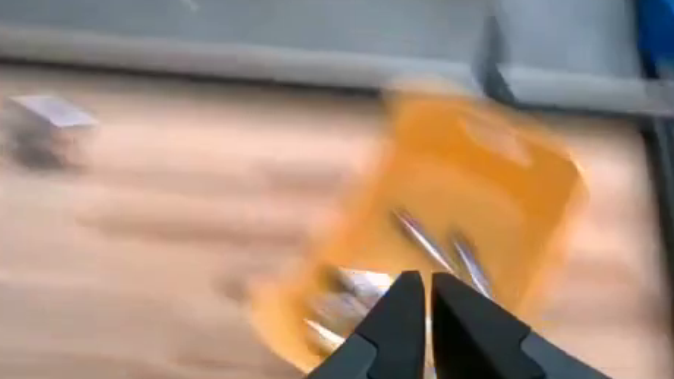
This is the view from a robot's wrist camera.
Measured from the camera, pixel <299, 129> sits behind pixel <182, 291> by 58 millimeters.
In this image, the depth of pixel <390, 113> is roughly 422 millimeters.
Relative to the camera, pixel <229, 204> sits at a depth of 395 millimeters.
